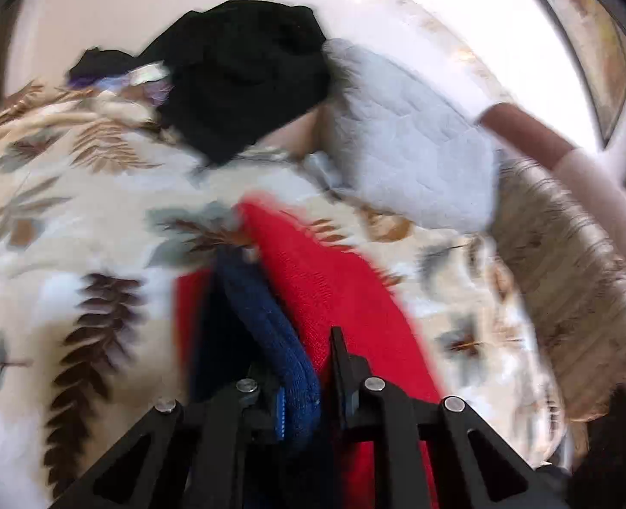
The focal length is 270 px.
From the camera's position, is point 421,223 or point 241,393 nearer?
point 241,393

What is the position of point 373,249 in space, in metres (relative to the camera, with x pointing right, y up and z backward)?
(0.095, 0.009, -0.408)

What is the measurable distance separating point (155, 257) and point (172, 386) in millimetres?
122

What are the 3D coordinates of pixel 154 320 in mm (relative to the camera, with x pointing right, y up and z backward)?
(-126, -52, -178)

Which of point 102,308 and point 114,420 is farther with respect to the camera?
point 102,308

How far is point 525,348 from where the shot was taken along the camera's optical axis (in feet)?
1.384

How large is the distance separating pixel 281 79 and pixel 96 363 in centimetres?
51.4

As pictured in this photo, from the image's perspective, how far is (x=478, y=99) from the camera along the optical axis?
767mm

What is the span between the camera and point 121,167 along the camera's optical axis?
272 mm

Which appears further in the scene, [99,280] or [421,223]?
[421,223]

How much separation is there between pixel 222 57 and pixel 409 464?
569 millimetres

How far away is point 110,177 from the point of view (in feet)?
0.821

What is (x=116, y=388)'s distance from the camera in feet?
0.409

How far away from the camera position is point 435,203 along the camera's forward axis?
0.519 meters

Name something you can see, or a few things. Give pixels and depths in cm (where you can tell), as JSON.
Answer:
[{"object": "leaf-patterned bedspread", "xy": [70, 236]}, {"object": "grey quilted pillow", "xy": [410, 150], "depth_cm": 47.5}, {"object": "striped cushion", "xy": [564, 279]}]

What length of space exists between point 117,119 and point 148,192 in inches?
7.63

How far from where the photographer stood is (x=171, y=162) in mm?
331

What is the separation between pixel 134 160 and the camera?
11.59 inches
